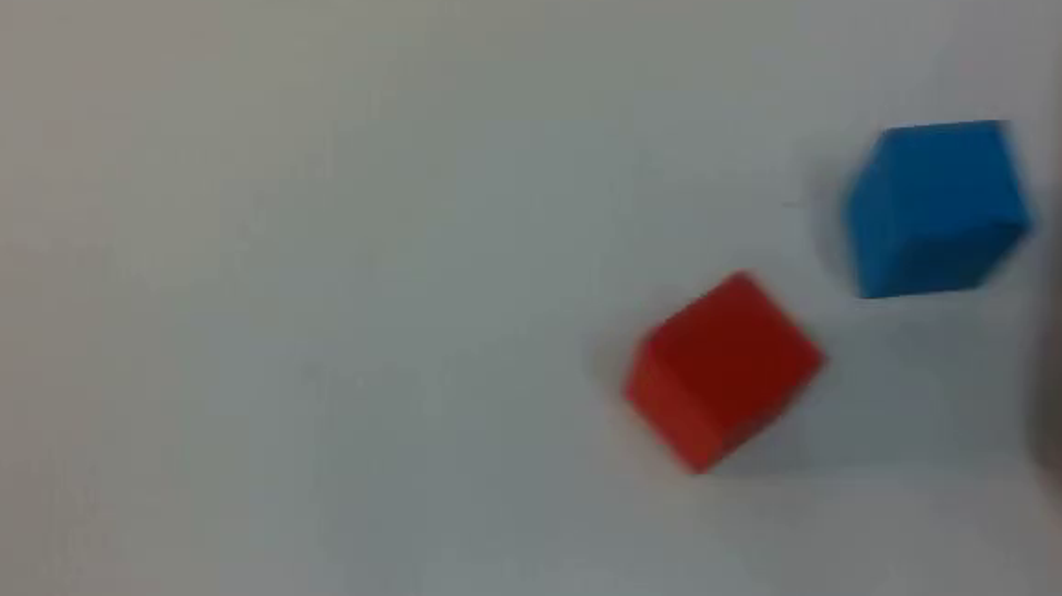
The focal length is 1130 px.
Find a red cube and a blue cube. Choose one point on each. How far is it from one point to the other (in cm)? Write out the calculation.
Red cube: pixel (724, 371), depth ≈ 40.2 cm
Blue cube: pixel (937, 205), depth ≈ 42.6 cm
Offset across the image ≈ 10.5 cm
Depth offset = 42.6 - 40.2 = 2.4 cm
Straight-line distance = √(offset across the image² + depth offset²) = √(10.5² + 2.4²) = 10.8 cm
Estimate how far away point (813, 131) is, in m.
0.501
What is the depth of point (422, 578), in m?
0.422
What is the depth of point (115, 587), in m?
0.419
